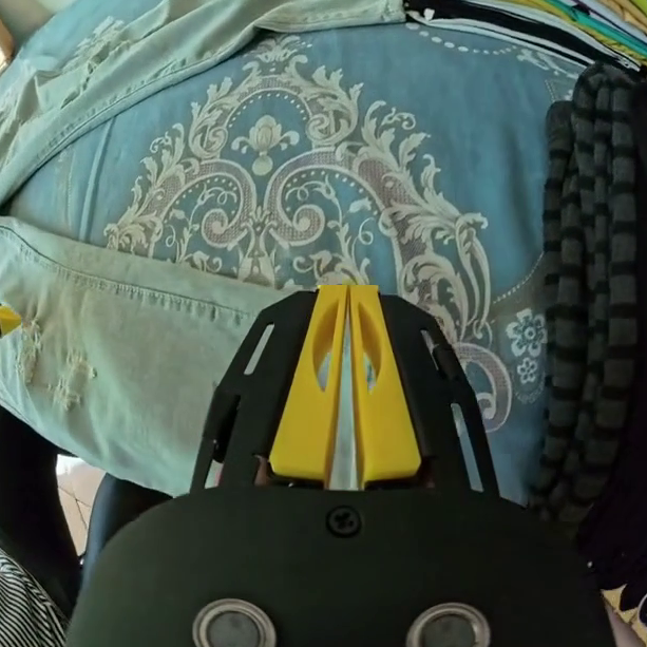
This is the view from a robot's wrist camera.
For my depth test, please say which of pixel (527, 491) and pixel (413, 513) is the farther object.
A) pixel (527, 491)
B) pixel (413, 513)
A) pixel (527, 491)

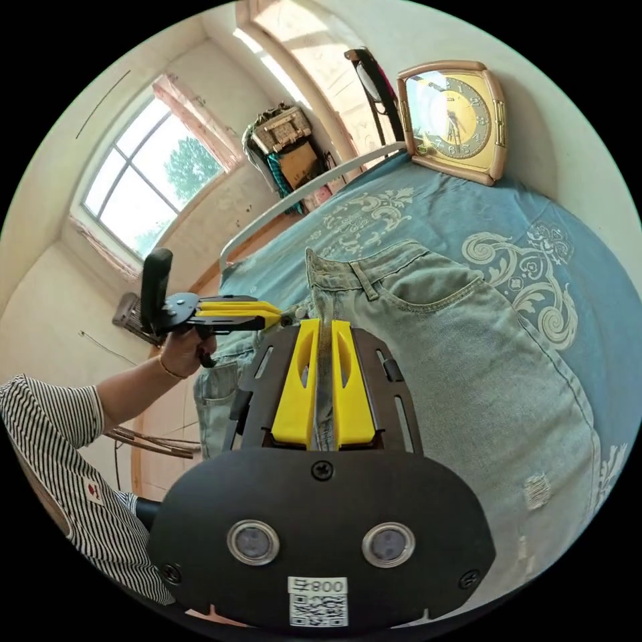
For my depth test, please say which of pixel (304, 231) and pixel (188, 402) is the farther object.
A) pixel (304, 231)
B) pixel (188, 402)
B) pixel (188, 402)

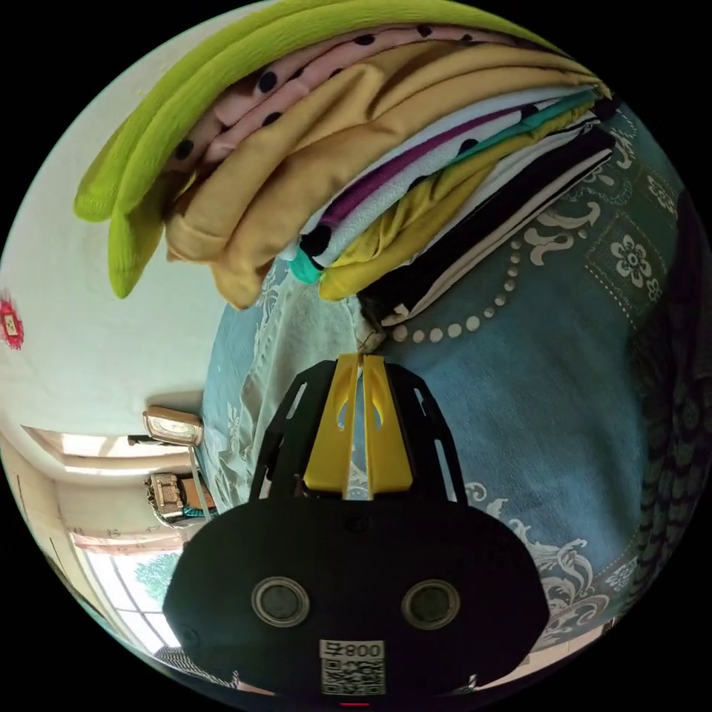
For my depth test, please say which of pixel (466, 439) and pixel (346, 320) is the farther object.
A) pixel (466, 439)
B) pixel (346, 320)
B) pixel (346, 320)

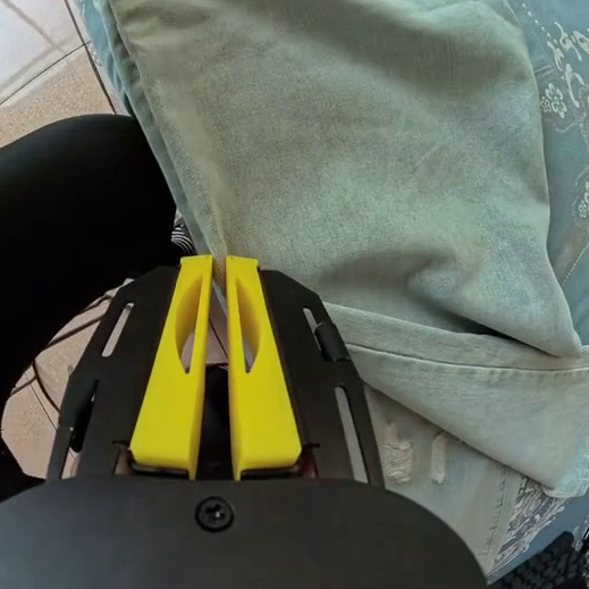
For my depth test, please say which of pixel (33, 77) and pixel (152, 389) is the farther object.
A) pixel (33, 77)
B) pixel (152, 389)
A) pixel (33, 77)

